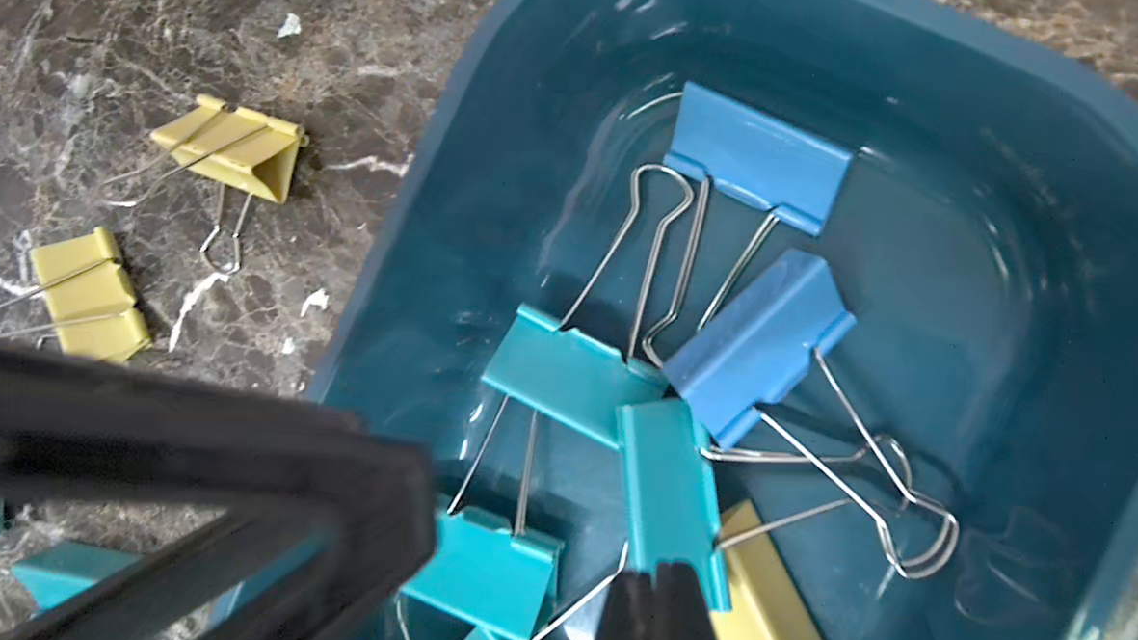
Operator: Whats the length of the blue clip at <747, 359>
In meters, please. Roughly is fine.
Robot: It's 0.05 meters long.
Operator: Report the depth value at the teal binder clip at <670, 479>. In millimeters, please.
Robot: Roughly 166 millimeters.
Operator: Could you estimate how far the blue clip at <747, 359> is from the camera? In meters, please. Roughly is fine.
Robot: Around 0.18 meters.
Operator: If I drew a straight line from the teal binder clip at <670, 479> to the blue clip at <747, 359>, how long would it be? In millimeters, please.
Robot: About 36 millimeters.
